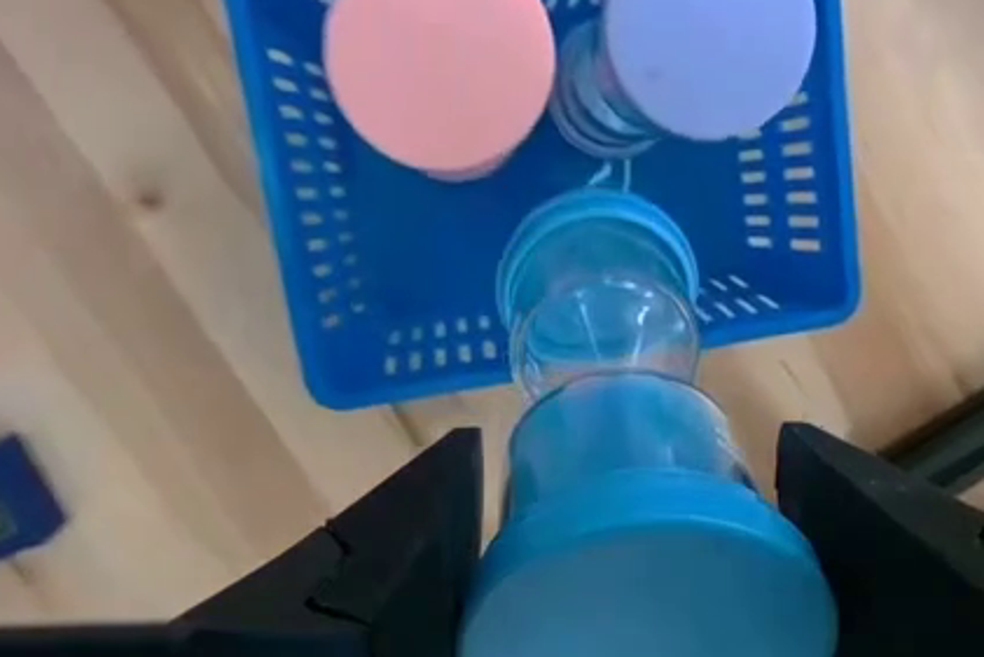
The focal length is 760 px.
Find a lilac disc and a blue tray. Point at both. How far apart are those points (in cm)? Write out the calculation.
Lilac disc: at (709, 12), depth ≈ 15.0 cm
Blue tray: at (393, 237), depth ≈ 24.3 cm
Gap across the image ≈ 9.0 cm
Depth gap = 24.3 - 15.0 = 9.3 cm
Distance = √(gap across the image² + depth gap²) = √(9.0² + 9.3²) = 12.9 cm
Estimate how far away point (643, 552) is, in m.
0.077
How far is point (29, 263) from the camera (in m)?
0.234
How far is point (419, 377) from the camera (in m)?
0.204
